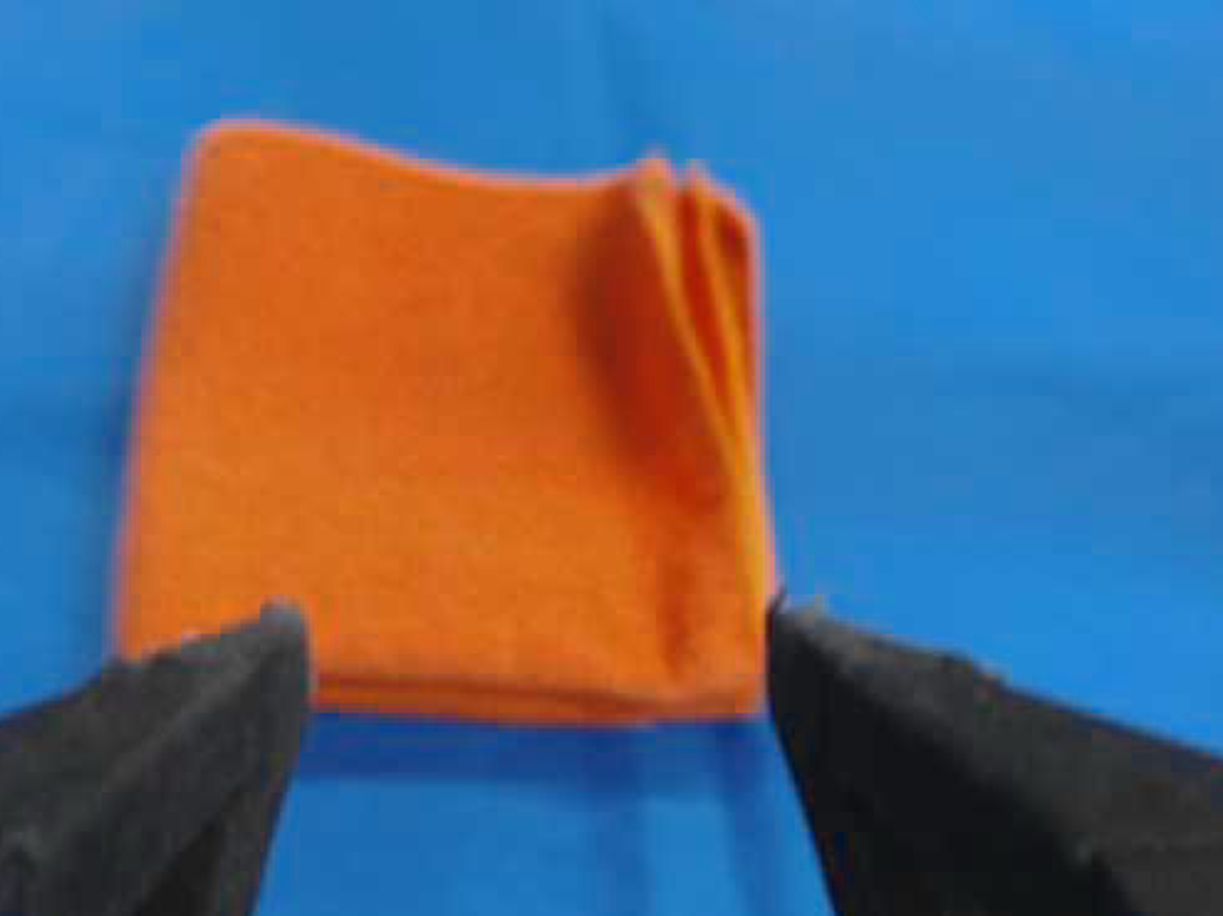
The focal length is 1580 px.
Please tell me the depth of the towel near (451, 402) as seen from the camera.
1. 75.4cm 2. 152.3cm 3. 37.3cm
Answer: 3.
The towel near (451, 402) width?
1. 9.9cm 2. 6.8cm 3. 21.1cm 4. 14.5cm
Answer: 4.
